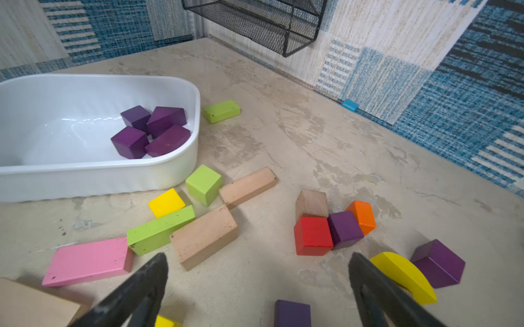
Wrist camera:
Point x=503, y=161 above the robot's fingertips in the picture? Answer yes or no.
Yes.
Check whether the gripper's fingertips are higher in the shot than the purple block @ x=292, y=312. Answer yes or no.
Yes.
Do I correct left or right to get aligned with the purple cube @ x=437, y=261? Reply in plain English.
Aligning the TCP with the purple cube @ x=437, y=261 requires a shift to the right.
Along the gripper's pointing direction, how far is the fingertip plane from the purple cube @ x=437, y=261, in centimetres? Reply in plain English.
Projected onto the approach axis, the distance from the fingertips to the purple cube @ x=437, y=261 comes to 6.5cm.
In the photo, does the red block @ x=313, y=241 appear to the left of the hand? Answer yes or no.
No
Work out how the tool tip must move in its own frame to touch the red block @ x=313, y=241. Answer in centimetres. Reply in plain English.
In the gripper frame, the offset from the fingertips to the red block @ x=313, y=241 is 5.5cm right, 6.2cm down and 7.2cm forward.
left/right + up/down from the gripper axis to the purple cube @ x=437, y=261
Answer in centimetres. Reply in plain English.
The in-plane displacement from the gripper axis to the purple cube @ x=437, y=261 amounts to 18.3cm right and 8.2cm down.
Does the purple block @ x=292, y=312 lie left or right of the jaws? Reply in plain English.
The lateral correction needed for the purple block @ x=292, y=312 is to the right.
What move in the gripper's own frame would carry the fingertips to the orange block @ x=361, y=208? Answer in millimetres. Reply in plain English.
Using the gripper's own axes, the move from the fingertips to the orange block @ x=361, y=208 is 119mm right, 55mm down and 111mm forward.
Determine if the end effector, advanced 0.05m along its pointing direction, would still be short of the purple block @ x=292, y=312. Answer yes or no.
No
